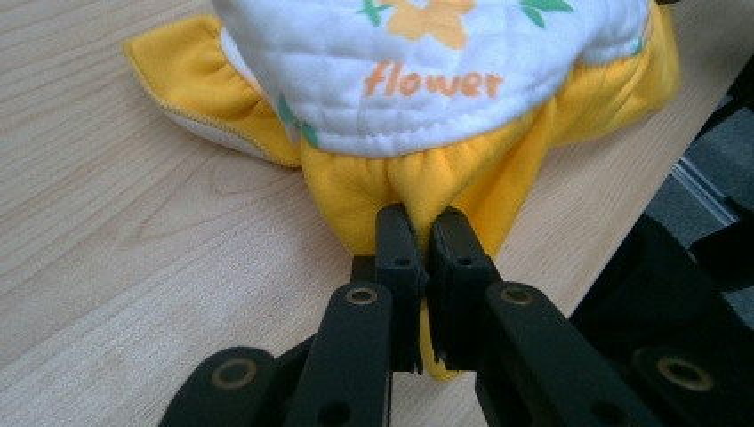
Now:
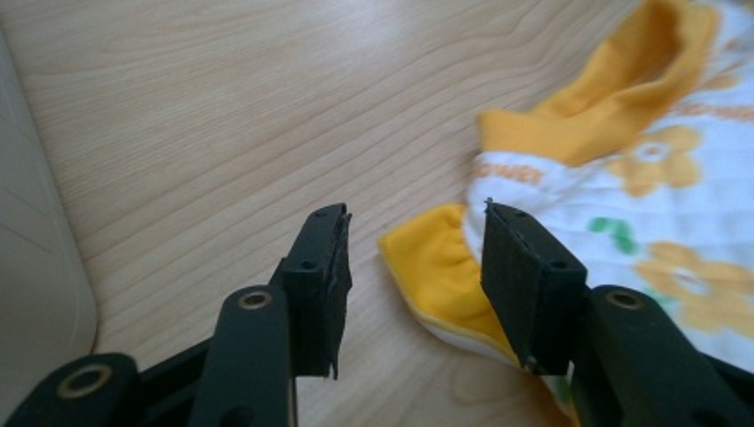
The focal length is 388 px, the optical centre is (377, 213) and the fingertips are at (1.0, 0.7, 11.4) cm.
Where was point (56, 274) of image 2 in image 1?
out of view
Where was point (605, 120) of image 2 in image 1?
out of view
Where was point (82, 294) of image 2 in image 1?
out of view
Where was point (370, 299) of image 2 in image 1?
[123, 111]
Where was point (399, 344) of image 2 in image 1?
[157, 147]
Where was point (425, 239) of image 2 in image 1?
[181, 48]
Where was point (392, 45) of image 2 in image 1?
out of view
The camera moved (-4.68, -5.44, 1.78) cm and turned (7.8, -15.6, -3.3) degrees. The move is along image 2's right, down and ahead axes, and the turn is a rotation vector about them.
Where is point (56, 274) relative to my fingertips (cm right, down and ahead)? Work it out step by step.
In image 1: out of view, so can't triangulate
Estimated depth ≈ 12.2 cm
Right of the camera = (x - centre x) × depth / focal length = (56 - 377) × 12.2 / 388 = -10.1 cm
Down from the camera = (y - centre y) × depth / focal length = (274 - 213) × 12.2 / 388 = 1.9 cm
From the fingertips = (right, down, depth) - fingertips = (-10.1, 1.9, 12.2) - (1.0, 0.7, 11.4) = (-11.1, 1.2, 0.8) cm
Between the fingers? no
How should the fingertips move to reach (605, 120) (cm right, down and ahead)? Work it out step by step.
In image 1: out of view, so can't triangulate
Estimated depth ≈ 15.6 cm
Right of the camera = (x - centre x) × depth / focal length = (605 - 377) × 15.6 / 388 = 9.2 cm
Down from the camera = (y - centre y) × depth / focal length = (120 - 213) × 15.6 / 388 = -3.7 cm
From the fingertips = (right, down, depth) - fingertips = (9.2, -3.7, 15.6) - (1.0, 0.7, 11.4) = (8.2, -4.4, 4.2) cm
Between the fingers? no
